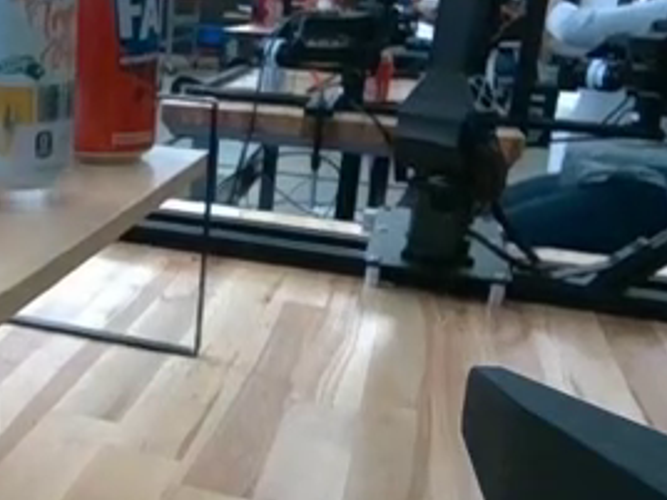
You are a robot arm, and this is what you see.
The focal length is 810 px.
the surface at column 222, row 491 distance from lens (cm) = 41.7
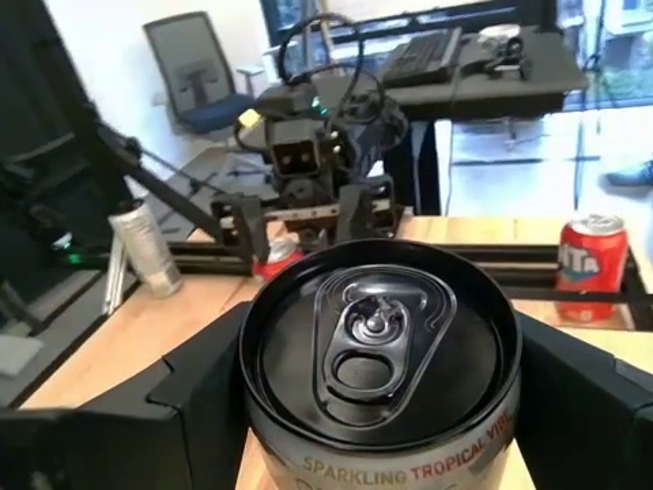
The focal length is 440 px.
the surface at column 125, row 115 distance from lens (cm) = 280.2
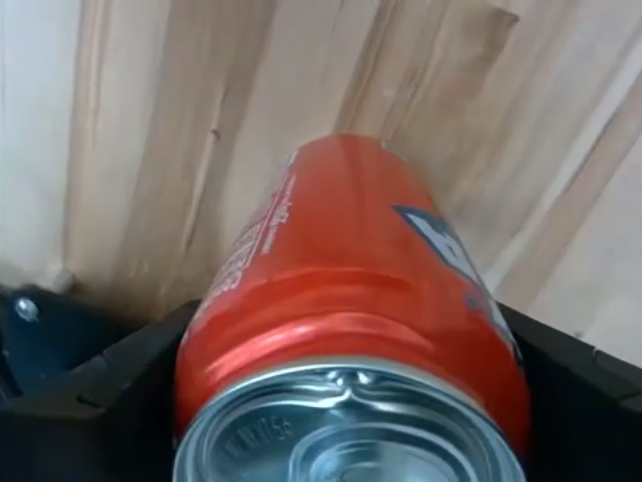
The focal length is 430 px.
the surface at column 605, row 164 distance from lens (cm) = 16.2
